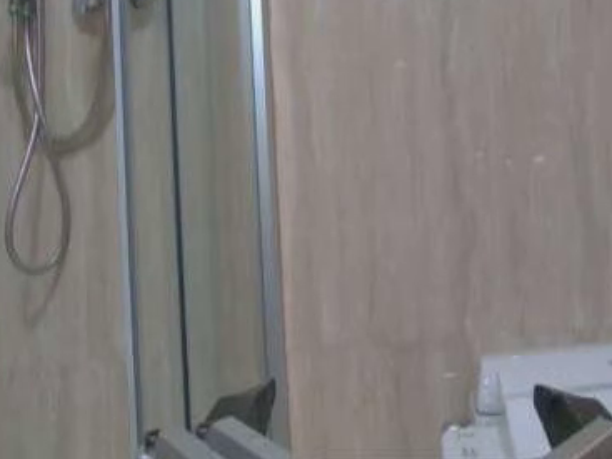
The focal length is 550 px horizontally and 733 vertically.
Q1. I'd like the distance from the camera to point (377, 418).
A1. 1.004 m

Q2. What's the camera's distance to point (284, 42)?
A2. 1.074 m

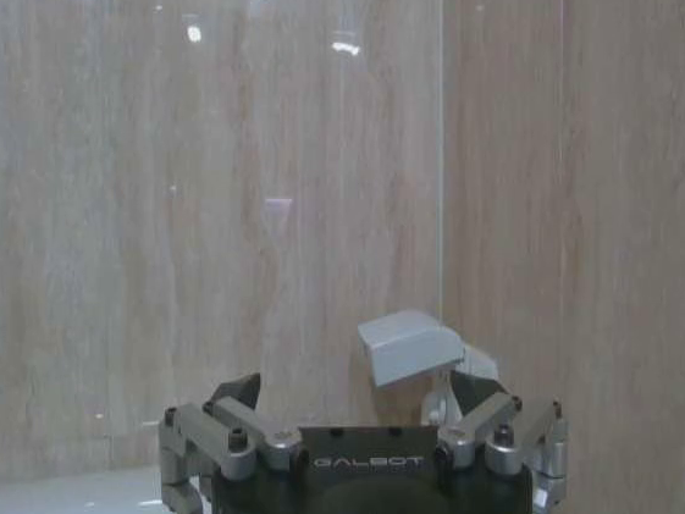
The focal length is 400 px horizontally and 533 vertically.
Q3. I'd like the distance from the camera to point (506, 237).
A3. 0.424 m

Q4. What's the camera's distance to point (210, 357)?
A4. 0.511 m

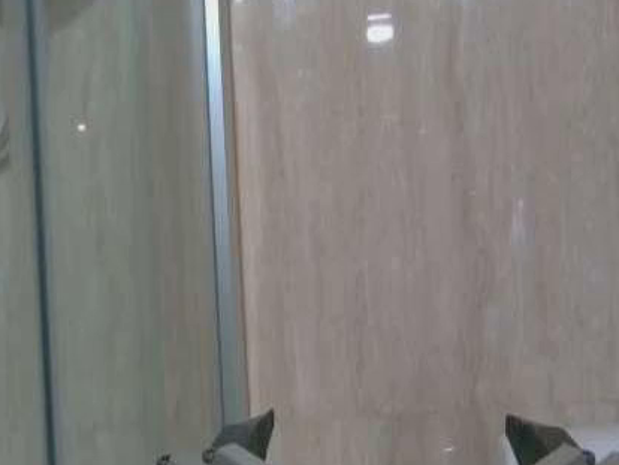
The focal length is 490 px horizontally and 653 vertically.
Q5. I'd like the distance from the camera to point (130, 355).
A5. 0.751 m

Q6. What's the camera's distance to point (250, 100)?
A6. 0.805 m

